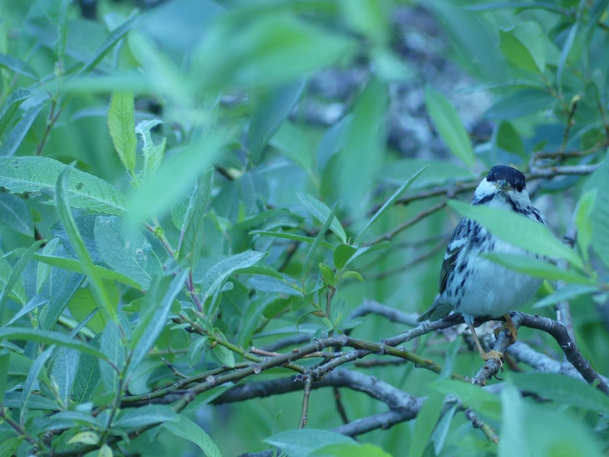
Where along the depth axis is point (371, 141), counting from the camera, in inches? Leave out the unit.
11.9
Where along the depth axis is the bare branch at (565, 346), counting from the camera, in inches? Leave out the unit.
17.9
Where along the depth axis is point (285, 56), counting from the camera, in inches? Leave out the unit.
11.4
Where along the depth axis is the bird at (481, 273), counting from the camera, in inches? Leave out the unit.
21.4
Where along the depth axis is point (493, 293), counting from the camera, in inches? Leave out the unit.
21.1
